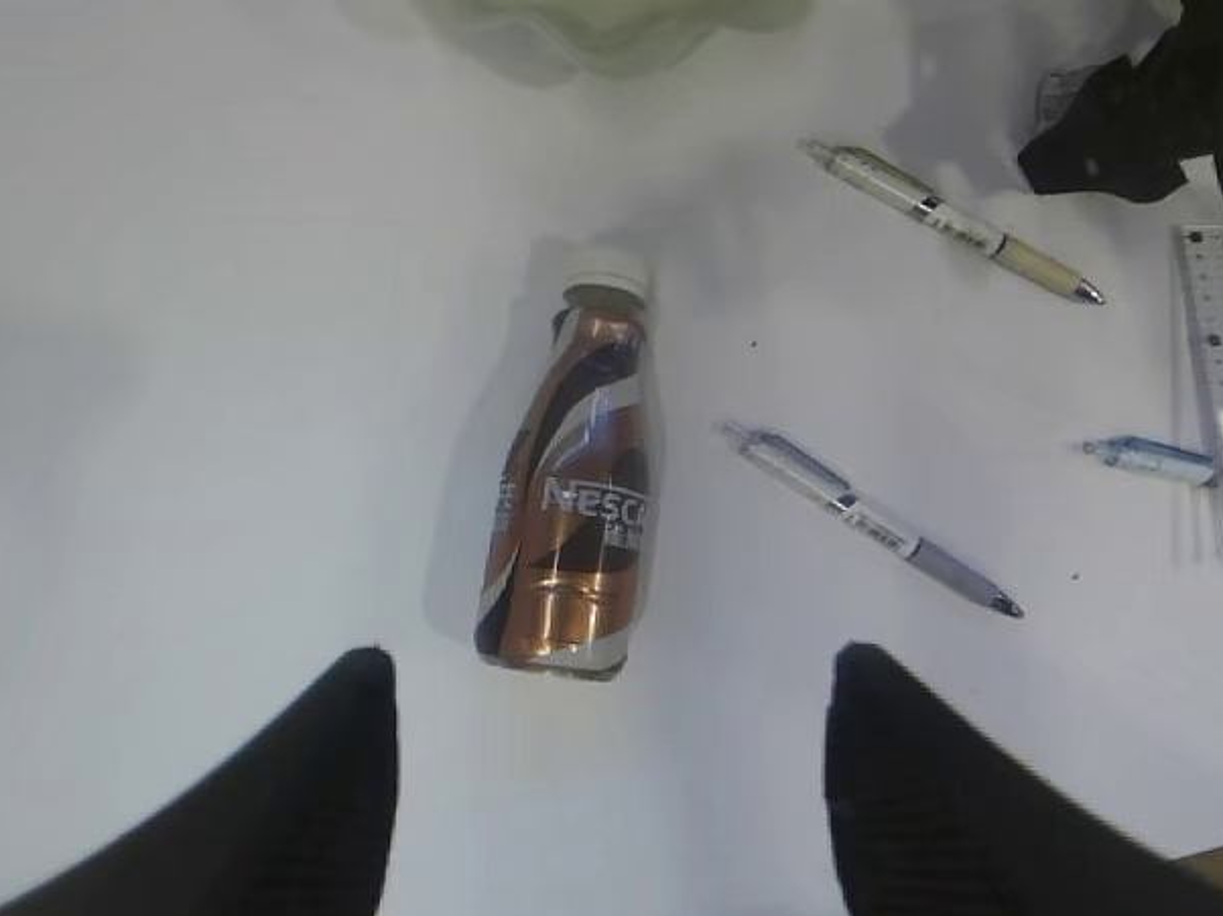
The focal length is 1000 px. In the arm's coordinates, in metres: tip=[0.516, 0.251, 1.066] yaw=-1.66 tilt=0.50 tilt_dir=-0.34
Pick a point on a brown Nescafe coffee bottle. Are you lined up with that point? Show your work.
Brown Nescafe coffee bottle: pixel (561, 583)
Going straight down, the gripper lands at: (516, 618)
Offset right in the image ≈ 0.015 m
Offset up in the image ≈ 0.012 m
Image right, in the arm's axes = (cos(yaw), sin(yaw)) = (cos(-1.66), sin(-1.66)) = (-0.089, -0.996)
Image up, in the arm's axes = (-sin(yaw), cos(yaw)) = (0.996, -0.089)
Move = offset right × image right + offset up × image up = 0.015 × (-0.089, -0.996) + 0.012 × (0.996, -0.089) = (0.011, -0.016) m
Target = tip + move = (0.516, 0.251) + (0.011, -0.016) = (0.527, 0.235) m
Length of the move = √(0.011² + (-0.016)²) = 0.019 m
Lined up (within 0.02 m)? 0.019 < 0.02, so yes
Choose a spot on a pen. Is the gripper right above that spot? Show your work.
Pen: pixel (860, 167)
Going straight down, the gripper lands at: (516, 618)
Offset right in the image ≈ 0.147 m
Offset up in the image ≈ 0.192 m
Image right, in the arm's axes = (cos(yaw), sin(yaw)) = (cos(-1.66), sin(-1.66)) = (-0.089, -0.996)
Image up, in the arm's axes = (-sin(yaw), cos(yaw)) = (0.996, -0.089)
Move = offset right × image right + offset up × image up = 0.147 × (-0.089, -0.996) + 0.192 × (0.996, -0.089) = (0.178, -0.163) m
Target = tip + move = (0.516, 0.251) + (0.178, -0.163) = (0.694, 0.088) m
Length of the move = √(0.178² + (-0.163)²) = 0.241 m
Lined up (within 0.02 m)? 0.241 ≥ 0.02, so no
